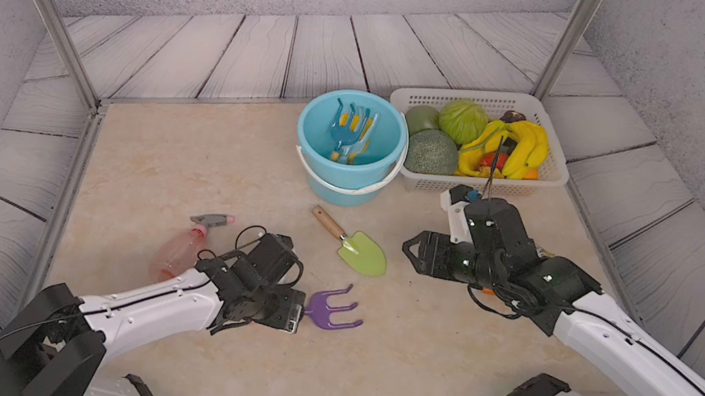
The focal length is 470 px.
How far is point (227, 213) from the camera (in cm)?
100.9
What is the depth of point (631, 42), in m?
0.933
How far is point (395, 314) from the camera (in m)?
0.873
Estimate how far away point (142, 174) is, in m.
1.093
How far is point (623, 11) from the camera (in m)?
0.950
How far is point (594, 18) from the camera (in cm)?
104.5
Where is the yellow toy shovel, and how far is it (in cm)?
(366, 134), 100.4 cm
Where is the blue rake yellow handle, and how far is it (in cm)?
(353, 122), 101.3 cm
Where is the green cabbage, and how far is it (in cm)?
(462, 121), 99.9 cm
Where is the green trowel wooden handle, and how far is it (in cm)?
(360, 254), 94.8 cm
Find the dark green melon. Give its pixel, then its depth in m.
(429, 152), 0.973 m
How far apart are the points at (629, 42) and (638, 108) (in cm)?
13.6
